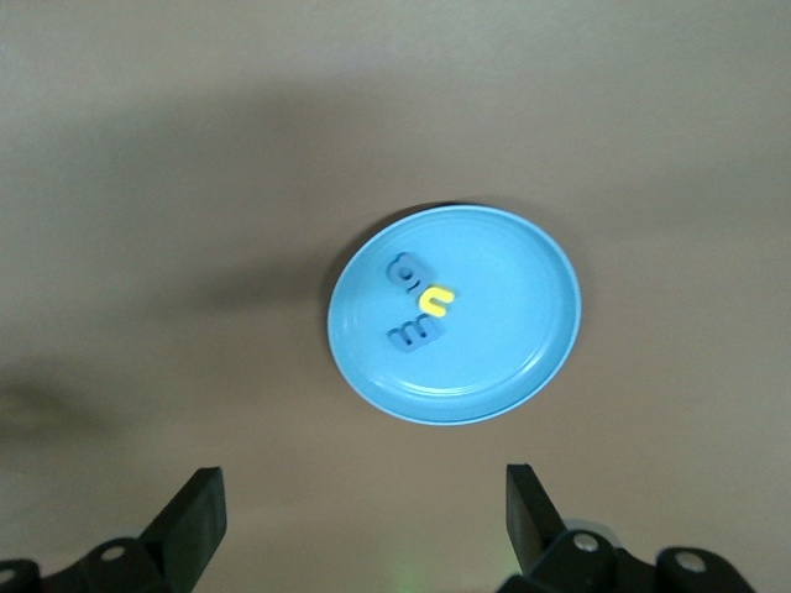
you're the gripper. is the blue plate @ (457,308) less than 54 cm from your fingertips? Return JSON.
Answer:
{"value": true}
